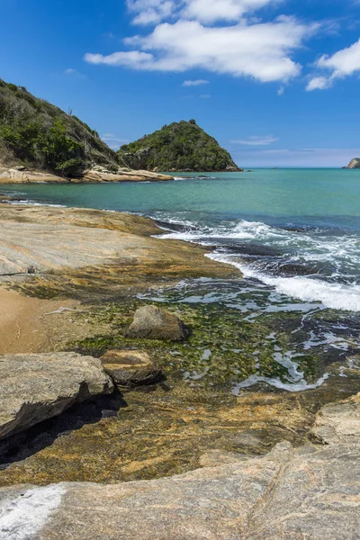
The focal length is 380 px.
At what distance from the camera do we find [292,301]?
14.0 meters

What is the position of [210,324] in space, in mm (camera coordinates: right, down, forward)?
(933, 1686, 11734)

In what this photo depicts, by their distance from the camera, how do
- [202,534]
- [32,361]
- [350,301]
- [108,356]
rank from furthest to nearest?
[350,301] > [108,356] > [32,361] > [202,534]

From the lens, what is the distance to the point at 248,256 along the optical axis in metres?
20.5

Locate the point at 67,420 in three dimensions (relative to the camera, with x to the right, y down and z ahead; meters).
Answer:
(-1.97, 2.64, 6.65)

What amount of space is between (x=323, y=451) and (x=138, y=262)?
12.8 m

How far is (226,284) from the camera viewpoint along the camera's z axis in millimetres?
15617

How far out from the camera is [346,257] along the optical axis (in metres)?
21.0

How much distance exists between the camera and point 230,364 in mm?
9461

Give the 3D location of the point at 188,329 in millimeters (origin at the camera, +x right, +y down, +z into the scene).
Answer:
(254, 1781, 11281)

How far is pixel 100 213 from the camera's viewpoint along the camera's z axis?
28.5 meters

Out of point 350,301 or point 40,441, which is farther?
point 350,301

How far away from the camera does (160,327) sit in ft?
34.1

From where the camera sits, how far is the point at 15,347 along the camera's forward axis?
9859 mm

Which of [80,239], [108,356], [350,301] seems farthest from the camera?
[80,239]

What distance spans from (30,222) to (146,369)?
681 inches

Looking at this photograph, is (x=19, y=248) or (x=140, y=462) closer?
(x=140, y=462)

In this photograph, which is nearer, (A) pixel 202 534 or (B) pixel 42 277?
(A) pixel 202 534

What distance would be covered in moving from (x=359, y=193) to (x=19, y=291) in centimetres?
6693

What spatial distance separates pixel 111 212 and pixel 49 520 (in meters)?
27.0

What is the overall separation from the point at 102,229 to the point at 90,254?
13.7ft

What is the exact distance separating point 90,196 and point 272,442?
171 feet

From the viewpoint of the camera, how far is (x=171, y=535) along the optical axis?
3.67 meters
